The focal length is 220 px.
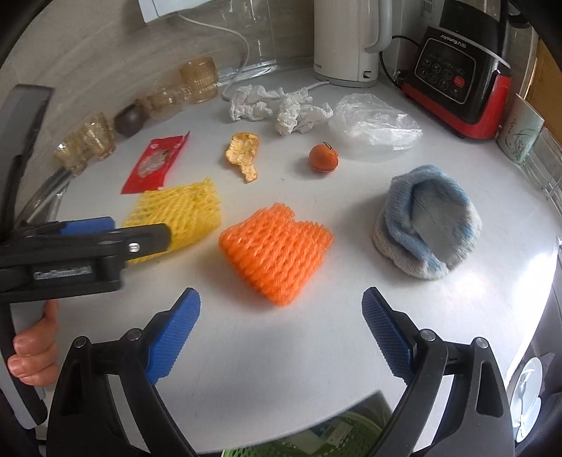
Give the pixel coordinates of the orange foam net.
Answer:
[276,251]

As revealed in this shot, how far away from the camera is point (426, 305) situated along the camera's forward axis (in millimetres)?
147

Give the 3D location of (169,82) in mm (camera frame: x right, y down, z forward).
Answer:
(-225, -304, 322)

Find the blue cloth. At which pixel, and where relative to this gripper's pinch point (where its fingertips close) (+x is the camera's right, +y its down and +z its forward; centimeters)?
(425, 220), offset (11.3, -4.5, 1.3)

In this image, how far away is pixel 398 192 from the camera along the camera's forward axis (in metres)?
0.151

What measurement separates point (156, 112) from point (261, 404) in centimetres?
49.5

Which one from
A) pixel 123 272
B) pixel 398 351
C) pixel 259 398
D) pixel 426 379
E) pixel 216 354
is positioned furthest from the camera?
pixel 123 272

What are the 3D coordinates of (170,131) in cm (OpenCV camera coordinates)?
(-20.2, -18.4, 33.0)

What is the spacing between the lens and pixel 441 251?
0.136m

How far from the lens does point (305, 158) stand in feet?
0.810

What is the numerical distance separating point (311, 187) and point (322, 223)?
46 millimetres

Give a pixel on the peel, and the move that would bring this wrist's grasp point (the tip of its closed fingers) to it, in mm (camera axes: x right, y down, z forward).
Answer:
(242,155), offset (-47, -129, 121)

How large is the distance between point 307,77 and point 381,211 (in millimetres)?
397

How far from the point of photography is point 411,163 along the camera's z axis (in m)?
0.232

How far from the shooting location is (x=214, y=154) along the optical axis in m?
0.270

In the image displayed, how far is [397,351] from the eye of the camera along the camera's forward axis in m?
0.069

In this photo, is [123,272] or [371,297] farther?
[123,272]

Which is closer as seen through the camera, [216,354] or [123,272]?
[216,354]

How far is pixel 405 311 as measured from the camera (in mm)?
148

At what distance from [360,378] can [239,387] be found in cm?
9.2

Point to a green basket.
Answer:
[316, 439]
